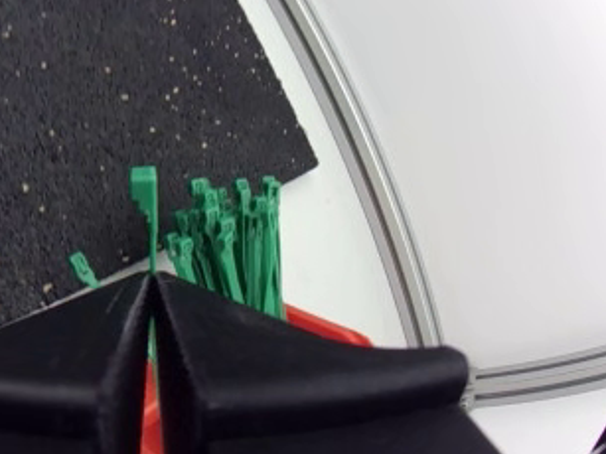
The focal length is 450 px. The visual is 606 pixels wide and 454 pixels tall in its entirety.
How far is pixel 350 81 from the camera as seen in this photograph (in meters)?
0.537

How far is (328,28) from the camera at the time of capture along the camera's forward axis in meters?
0.535

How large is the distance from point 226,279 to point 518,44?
1.360ft

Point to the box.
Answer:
(318, 328)

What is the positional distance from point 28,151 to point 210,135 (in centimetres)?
15.7

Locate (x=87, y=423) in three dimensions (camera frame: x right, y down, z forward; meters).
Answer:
(-0.018, 0.019, 0.035)

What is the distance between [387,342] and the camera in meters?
0.546

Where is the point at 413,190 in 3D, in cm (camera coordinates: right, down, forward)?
(14.4, -4.2, 56.5)

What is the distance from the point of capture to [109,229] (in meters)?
0.264

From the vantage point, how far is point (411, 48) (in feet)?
1.635

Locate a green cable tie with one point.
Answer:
[143,206]

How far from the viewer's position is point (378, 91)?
53.9 centimetres

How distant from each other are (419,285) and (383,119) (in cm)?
21.1

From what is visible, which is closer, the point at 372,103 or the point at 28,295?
the point at 28,295

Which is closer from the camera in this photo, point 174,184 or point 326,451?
point 326,451

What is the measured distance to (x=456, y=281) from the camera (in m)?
0.576

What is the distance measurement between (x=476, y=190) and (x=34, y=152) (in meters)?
0.476

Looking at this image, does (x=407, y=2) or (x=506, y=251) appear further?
(x=506, y=251)

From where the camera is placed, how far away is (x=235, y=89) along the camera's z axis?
0.394m
